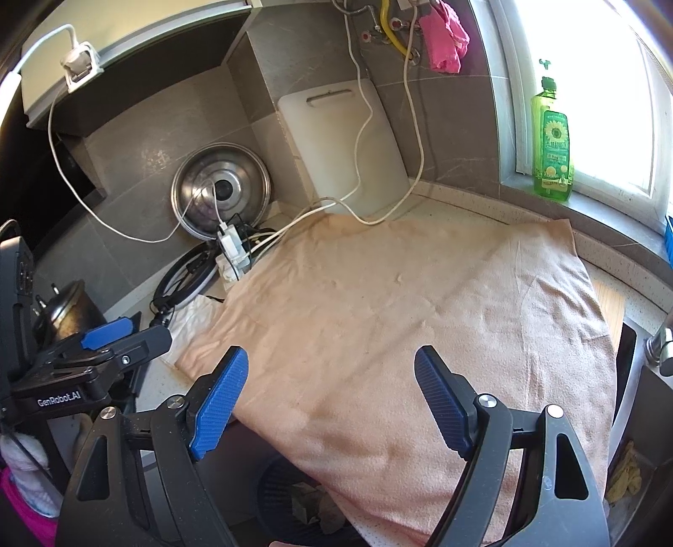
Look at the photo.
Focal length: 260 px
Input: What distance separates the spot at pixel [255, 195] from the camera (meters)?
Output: I'd estimate 0.730 meters.
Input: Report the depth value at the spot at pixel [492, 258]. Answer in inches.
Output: The camera is 15.0 inches from the spot at pixel [492, 258].
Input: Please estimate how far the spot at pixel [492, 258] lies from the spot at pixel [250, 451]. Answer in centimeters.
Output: Approximately 59.5 centimeters.
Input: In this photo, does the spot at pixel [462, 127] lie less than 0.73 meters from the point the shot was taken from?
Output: Yes.
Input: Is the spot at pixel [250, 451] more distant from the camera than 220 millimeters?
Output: Yes.
